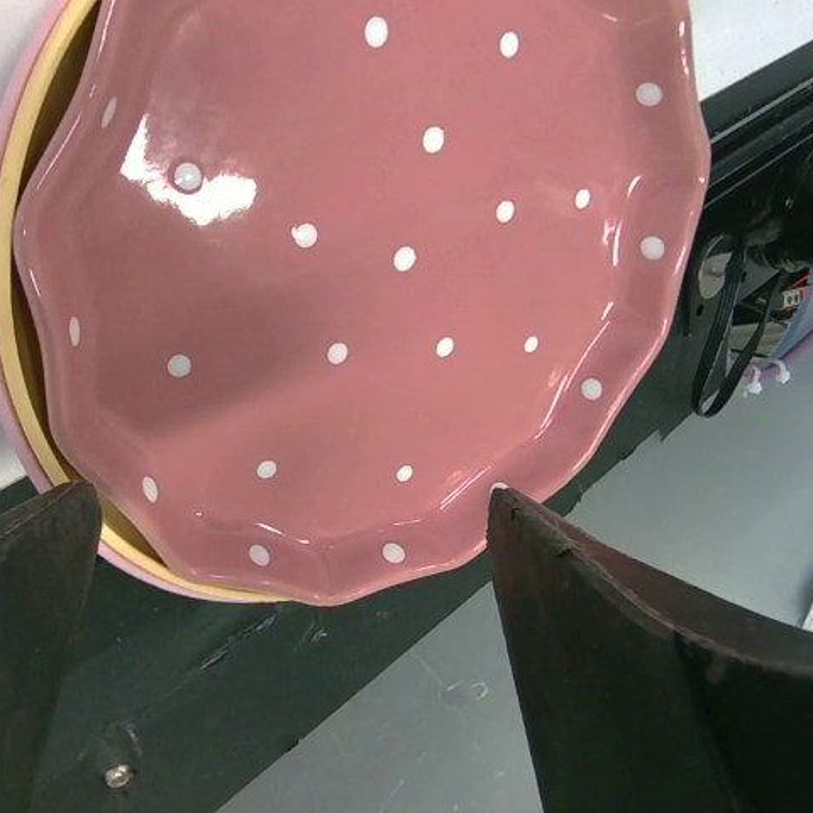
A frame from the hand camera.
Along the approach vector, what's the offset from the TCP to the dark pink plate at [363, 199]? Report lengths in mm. 81 mm more.
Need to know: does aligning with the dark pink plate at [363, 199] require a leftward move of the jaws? No
